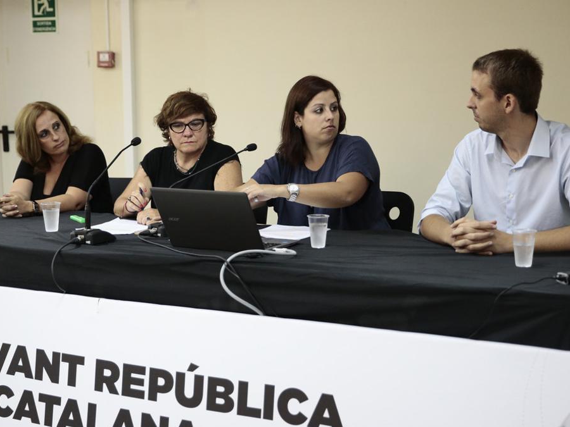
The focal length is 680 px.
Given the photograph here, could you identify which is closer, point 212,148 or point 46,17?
point 212,148

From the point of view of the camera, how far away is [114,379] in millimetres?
1652

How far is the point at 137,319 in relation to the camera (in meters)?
1.64

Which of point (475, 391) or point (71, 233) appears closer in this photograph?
point (475, 391)

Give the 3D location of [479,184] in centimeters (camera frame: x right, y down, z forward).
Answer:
(65, -10, 229)

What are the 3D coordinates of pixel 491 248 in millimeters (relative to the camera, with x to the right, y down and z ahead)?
(542, 92, 1803)

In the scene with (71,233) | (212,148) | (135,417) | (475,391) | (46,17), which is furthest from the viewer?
(46,17)

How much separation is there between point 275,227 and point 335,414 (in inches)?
38.2

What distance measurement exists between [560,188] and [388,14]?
1991mm

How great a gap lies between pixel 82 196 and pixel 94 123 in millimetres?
1987

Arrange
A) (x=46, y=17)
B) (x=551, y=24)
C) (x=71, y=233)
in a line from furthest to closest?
(x=46, y=17) > (x=551, y=24) > (x=71, y=233)

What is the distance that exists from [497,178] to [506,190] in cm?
5

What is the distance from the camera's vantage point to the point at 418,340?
54.6 inches

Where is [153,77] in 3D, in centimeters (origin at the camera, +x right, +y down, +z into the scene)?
(-87, -90, 445)

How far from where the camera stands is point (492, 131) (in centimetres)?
218

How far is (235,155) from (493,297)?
4.53 feet

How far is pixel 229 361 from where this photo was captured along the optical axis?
5.10ft

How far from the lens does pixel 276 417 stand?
4.92 ft

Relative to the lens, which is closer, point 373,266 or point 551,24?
point 373,266

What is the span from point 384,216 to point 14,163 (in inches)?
134

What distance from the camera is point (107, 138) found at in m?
4.61

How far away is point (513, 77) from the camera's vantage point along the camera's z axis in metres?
2.11

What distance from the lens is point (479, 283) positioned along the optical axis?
1.50m
